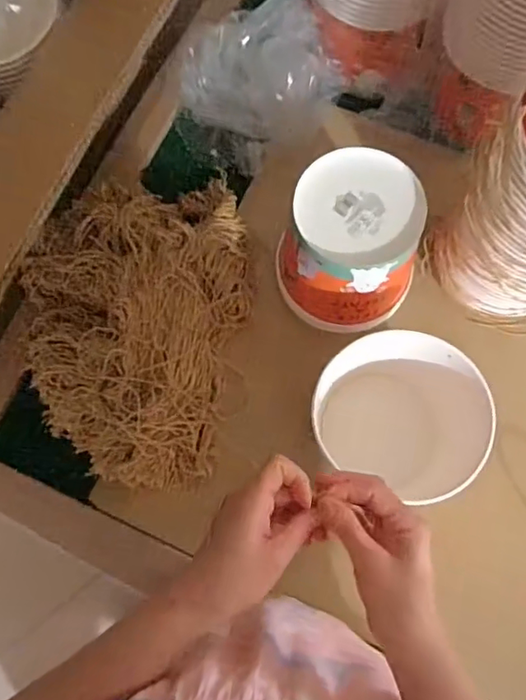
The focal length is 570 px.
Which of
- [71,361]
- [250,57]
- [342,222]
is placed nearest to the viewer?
[342,222]

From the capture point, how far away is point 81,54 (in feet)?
2.333

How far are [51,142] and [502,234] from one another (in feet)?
1.806

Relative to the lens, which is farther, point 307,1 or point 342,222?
point 307,1

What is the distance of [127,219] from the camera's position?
2.237 ft

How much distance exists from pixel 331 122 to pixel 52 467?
1.894 ft

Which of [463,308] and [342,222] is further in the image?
[463,308]

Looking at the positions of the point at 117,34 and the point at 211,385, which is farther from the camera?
the point at 117,34

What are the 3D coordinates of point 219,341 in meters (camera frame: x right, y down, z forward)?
(-0.052, -0.010, 0.669)

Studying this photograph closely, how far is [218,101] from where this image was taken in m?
0.739

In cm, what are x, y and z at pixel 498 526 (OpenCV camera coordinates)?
(26.9, 20.2, 64.8)

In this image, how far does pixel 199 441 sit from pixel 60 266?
26.3cm

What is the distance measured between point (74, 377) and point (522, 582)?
1.797 feet

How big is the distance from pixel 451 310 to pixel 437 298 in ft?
0.073

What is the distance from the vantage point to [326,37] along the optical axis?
707 mm

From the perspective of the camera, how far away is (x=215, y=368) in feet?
2.189

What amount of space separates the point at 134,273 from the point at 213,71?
288 millimetres

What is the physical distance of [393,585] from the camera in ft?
1.285

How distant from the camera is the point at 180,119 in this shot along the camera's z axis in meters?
0.768

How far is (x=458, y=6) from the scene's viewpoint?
2.055ft

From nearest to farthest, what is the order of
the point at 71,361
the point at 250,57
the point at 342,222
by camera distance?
1. the point at 342,222
2. the point at 71,361
3. the point at 250,57

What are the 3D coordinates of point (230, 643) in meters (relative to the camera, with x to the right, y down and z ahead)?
(-0.025, 0.227, 0.439)

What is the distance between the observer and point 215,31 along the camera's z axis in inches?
27.85
